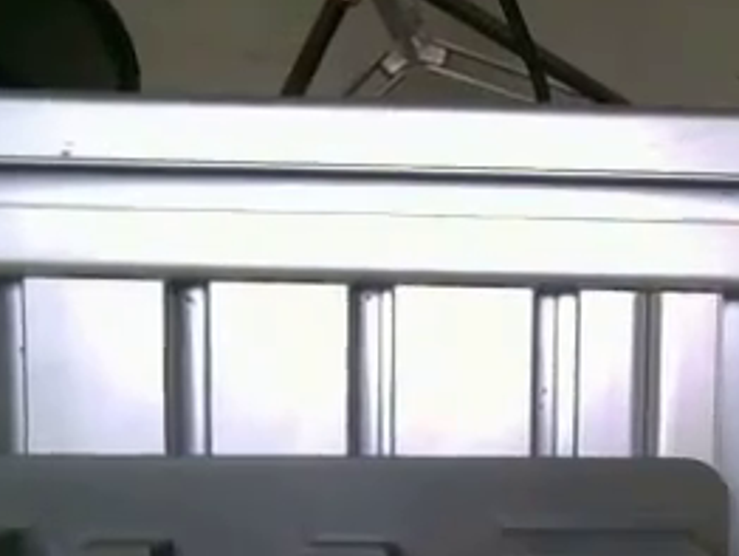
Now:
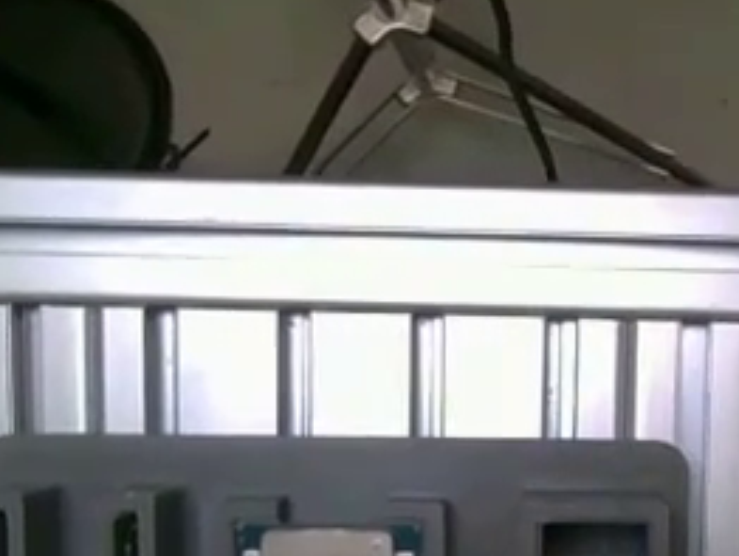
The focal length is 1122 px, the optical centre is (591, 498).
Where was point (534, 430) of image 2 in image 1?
[520, 446]
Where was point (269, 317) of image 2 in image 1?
[153, 290]
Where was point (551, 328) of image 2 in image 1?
[543, 304]
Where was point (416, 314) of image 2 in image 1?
[355, 285]
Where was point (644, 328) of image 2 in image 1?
[670, 303]
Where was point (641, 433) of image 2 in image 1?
[666, 449]
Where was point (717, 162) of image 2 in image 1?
hidden
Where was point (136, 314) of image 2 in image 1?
out of view
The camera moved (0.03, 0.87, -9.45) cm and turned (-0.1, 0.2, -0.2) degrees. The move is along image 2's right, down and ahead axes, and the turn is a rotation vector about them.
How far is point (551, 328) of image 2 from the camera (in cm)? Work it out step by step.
Same point in image 1: (543, 304)
Lens distortion: small
With the camera's turn undone = (543, 304) rotated by (0.1, -0.2, 0.2) degrees = (540, 302)
Disparity in y = 302 - 328 = -26 px
Pixels from centre = 302 - 498 = -196 px
Depth = (focal length * move down - pixels from centre * move ahead) / disparity = (1122 * 0.87 - (-196) * (-9.45)) / (-26) = (976.14 - 1852.2) / (-26) = -876.06 / (-26) = 33.7 cm
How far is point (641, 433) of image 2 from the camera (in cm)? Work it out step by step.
Same point in image 1: (666, 449)
Lens distortion: small
With the camera's turn undone = (666, 449) rotated by (0.1, -0.2, 0.2) degrees = (662, 447)
Disparity in x = 662 - 641 = 21 px
Pixels from centre = 662 - 591 = 71 px
Depth = (focal length * move right - pixels from centre * move ahead) / disparity = (1122 * 0.03 - 71 * (-9.45)) / 21 = (33.66 - (-670.95)) / 21 = 704.61 / 21 = 33.6 cm
